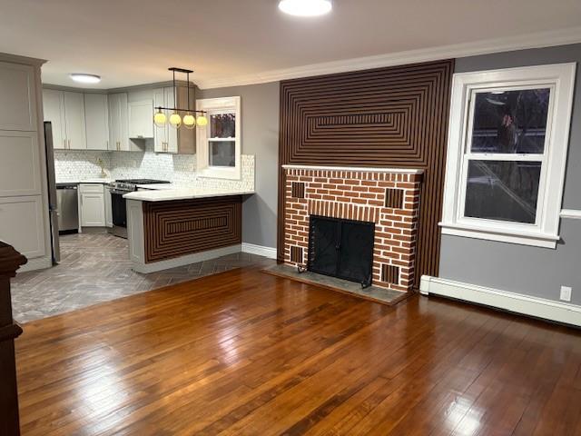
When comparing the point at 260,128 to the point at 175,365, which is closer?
the point at 175,365

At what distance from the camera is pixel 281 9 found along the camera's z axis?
9.52ft

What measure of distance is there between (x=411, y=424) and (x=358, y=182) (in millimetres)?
2871

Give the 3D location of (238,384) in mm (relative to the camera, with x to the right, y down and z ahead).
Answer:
(-324, 1035, 2572)

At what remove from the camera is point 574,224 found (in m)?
3.51

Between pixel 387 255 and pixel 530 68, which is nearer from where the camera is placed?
pixel 530 68

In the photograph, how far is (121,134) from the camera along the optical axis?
7367mm

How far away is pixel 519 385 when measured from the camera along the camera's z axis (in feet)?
8.70

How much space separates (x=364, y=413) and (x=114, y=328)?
2.13 meters

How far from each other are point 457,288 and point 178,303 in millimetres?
2755

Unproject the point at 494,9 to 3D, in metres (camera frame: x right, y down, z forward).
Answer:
(1.43, -1.46, 2.90)

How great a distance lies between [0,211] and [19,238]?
0.37 meters

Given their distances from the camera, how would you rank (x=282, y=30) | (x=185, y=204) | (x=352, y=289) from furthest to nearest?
(x=185, y=204), (x=352, y=289), (x=282, y=30)

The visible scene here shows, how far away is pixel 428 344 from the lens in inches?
126

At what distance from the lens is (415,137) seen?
4.34 metres

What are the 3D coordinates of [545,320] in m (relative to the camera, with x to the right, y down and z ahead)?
(2.27, 0.91, 3.69)

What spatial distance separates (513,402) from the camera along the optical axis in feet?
8.04

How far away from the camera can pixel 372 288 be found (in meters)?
4.48

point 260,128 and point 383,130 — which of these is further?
point 260,128

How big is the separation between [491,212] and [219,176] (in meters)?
3.84

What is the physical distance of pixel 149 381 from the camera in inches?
101

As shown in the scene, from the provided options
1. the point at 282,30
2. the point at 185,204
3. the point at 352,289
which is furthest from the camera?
the point at 185,204

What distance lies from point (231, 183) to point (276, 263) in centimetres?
145
